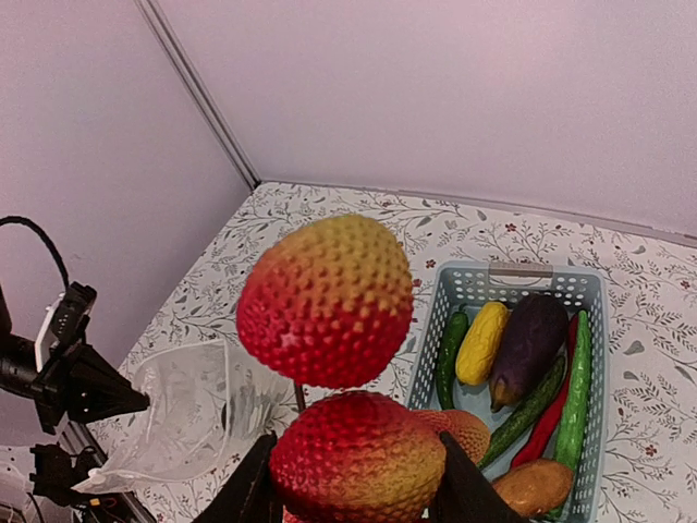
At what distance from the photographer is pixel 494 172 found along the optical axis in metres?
0.572

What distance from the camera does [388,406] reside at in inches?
3.15

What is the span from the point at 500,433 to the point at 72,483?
0.618 m

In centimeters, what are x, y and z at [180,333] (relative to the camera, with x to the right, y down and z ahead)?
(-32.7, 14.3, 65.5)

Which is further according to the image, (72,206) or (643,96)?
(72,206)

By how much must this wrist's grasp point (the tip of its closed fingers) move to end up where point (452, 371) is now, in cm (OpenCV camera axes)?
(12.3, 8.3, 33.2)

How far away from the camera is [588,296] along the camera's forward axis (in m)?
0.386

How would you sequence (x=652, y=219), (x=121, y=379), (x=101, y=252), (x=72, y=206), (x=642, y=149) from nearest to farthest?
(x=121, y=379), (x=642, y=149), (x=652, y=219), (x=72, y=206), (x=101, y=252)

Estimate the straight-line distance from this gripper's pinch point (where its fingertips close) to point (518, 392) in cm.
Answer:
33.8

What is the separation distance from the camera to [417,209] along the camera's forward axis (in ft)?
2.151

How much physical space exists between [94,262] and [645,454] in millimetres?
937

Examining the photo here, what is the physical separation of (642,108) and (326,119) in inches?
20.93

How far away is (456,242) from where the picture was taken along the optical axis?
0.580 meters

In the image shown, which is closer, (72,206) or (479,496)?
(479,496)

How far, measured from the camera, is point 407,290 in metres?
0.079

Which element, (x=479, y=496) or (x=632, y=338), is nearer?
(x=479, y=496)

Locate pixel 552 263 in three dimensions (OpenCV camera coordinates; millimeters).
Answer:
(299, 6, 493)

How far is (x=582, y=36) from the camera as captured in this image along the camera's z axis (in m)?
0.334

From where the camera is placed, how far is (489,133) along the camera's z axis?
1.704ft

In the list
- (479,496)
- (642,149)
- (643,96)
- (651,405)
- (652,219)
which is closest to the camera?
(479,496)

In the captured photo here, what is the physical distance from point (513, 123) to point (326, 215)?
0.396 metres

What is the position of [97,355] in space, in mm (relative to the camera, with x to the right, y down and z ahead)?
(-245, 93, 294)

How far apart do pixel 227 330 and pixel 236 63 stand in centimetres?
51.3

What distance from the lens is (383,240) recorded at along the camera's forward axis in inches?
3.16

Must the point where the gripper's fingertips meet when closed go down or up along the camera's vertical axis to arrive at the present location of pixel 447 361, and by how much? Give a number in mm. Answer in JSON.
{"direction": "down", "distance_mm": 71}

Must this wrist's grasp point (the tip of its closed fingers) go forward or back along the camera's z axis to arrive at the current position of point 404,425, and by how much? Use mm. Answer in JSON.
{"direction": "back", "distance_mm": 19}

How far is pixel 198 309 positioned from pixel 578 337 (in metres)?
0.639
